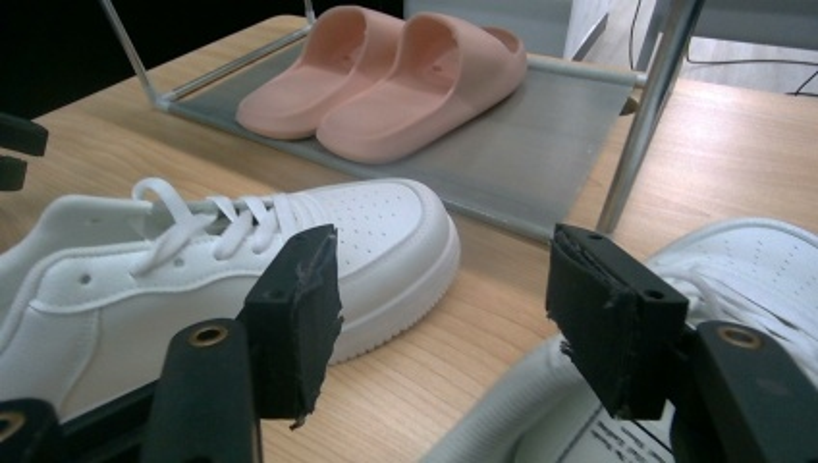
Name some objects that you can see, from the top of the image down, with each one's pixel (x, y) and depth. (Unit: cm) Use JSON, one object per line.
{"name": "pink slide sandal", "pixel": [350, 49], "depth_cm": 44.4}
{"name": "pink slide sandal", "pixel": [446, 72], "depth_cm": 41.6}
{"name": "white sneaker", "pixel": [755, 272], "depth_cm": 17.3}
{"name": "white sneaker", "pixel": [93, 299], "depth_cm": 15.4}

